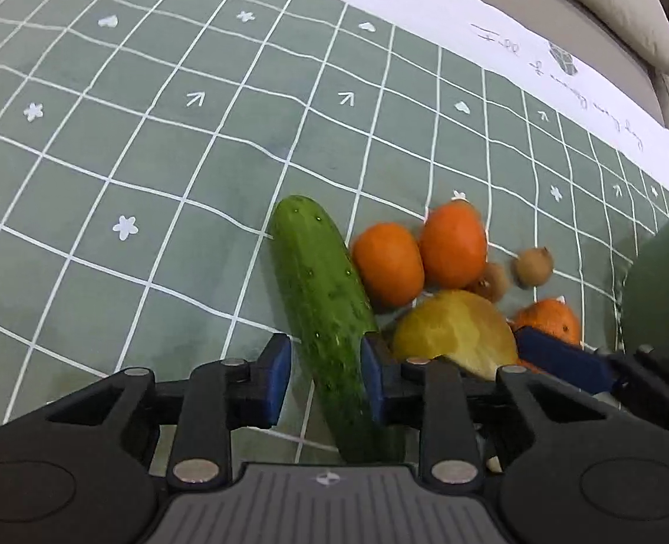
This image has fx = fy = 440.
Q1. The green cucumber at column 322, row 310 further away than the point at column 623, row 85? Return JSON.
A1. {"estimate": false}

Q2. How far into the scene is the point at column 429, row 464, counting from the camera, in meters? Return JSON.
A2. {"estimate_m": 0.066}

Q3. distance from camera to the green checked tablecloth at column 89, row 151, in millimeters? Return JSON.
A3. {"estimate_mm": 218}

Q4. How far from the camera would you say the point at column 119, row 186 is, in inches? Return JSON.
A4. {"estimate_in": 8.6}

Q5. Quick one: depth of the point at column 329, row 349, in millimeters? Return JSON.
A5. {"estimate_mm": 193}

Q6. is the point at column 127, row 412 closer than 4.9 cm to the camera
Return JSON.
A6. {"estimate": false}

